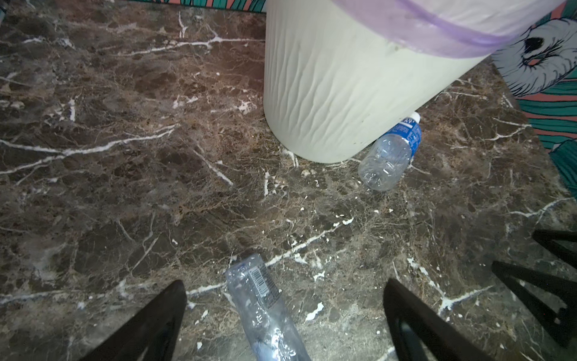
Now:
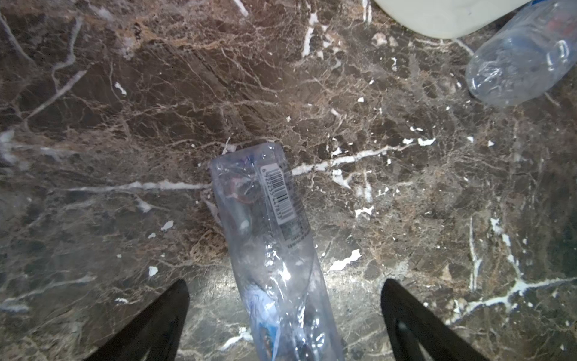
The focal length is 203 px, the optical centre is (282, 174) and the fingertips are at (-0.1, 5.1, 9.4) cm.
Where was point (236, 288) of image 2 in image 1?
[249, 346]
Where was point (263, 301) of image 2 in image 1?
[267, 351]
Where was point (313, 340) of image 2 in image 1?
out of view
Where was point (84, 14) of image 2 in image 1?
[156, 210]
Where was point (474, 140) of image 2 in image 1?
[379, 211]
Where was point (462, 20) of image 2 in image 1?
[350, 148]
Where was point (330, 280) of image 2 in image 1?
[307, 328]
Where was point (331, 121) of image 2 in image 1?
[287, 226]
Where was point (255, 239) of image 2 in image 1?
[252, 309]
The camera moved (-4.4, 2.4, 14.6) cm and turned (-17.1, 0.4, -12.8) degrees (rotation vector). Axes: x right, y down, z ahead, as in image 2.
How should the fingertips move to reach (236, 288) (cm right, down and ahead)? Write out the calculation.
Same point in image 1: (249, 346)
Lens distortion: small, but non-square pixels can throw off triangulation
Estimated depth ≈ 15.7 cm
Right of the camera ≈ -3.6 cm
Down from the camera ≈ 8.3 cm
From the fingertips = (right, down, depth) − fingertips = (-3.6, 8.3, 15.7) − (-0.1, 5.1, 9.4) = (-3.5, 3.2, 6.3) cm
Between the fingers? no
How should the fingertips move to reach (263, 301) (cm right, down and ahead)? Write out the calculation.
Same point in image 1: (267, 351)
Lens distortion: small, but non-square pixels can throw off triangulation
Estimated depth ≈ 10.8 cm
Right of the camera ≈ -1.0 cm
Down from the camera ≈ 6.4 cm
From the fingertips = (right, down, depth) − fingertips = (-1.0, 6.4, 10.8) − (-0.1, 5.1, 9.4) = (-0.9, 1.3, 1.4) cm
Between the fingers? maybe
